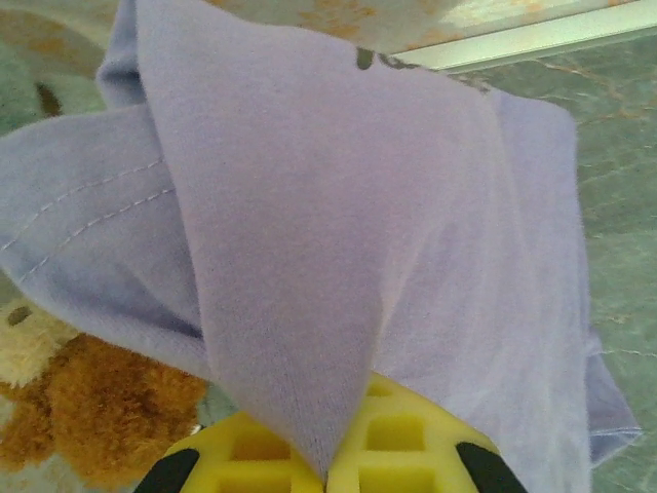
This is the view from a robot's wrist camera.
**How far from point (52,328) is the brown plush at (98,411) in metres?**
My estimate is 0.069 m.

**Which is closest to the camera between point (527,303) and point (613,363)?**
Looks like point (527,303).

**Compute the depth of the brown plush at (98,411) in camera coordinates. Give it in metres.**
Somewhere near 0.245 m.

